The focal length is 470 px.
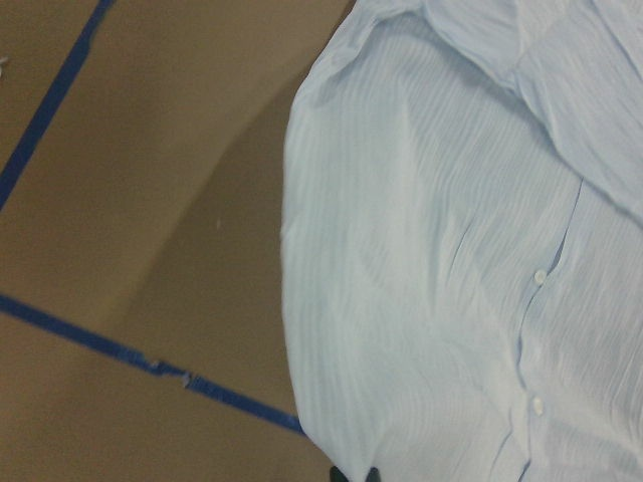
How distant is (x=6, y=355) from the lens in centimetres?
27.7

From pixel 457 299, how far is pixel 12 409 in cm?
29.1

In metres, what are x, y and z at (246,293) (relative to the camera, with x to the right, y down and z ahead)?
(-0.051, 0.034, 0.318)

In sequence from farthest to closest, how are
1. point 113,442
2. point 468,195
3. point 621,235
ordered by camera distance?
point 621,235 > point 468,195 > point 113,442

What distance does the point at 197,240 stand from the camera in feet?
1.019

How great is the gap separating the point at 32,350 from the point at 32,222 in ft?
0.255

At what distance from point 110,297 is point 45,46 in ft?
0.529

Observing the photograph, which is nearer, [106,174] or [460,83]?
[106,174]

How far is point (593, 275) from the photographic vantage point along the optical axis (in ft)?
1.252

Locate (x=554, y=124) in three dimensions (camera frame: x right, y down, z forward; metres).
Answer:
(0.185, -0.096, 0.373)

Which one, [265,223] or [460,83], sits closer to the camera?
[265,223]

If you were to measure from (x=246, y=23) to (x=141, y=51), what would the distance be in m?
0.075

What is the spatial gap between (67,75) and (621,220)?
1.416 feet

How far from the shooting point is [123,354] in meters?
0.294

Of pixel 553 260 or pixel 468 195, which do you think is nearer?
pixel 468 195

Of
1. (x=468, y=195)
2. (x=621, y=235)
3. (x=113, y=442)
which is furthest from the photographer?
(x=621, y=235)

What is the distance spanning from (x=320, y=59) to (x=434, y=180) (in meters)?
0.117

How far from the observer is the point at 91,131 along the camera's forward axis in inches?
11.60

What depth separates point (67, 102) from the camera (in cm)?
29.1

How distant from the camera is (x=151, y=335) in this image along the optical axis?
30.0 cm

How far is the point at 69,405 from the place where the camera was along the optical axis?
28.5 centimetres

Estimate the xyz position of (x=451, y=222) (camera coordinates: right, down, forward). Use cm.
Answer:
(9.4, -1.5, 33.7)

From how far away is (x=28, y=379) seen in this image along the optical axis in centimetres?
27.9
